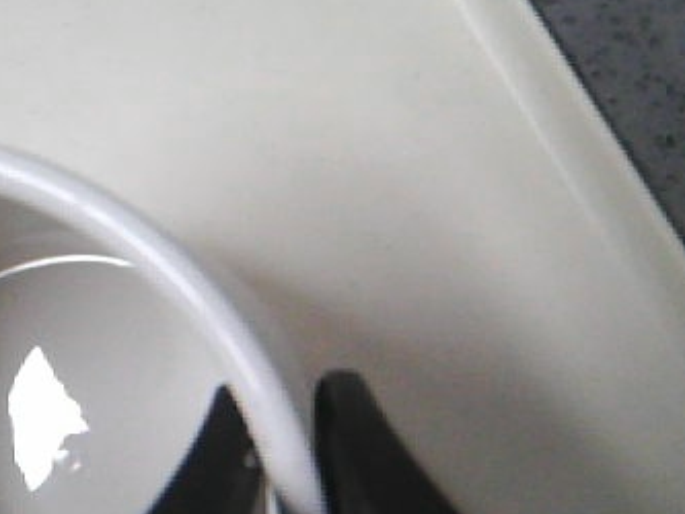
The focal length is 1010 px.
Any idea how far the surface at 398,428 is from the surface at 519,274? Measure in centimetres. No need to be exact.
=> 4 centimetres
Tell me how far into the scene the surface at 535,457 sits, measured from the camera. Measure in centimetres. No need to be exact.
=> 20 centimetres
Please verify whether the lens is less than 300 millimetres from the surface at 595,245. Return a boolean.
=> true
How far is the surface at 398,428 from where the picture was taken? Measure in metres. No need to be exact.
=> 0.20 metres
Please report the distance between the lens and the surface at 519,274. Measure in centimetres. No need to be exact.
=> 20 centimetres
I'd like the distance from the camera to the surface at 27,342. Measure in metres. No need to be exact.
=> 0.19 metres
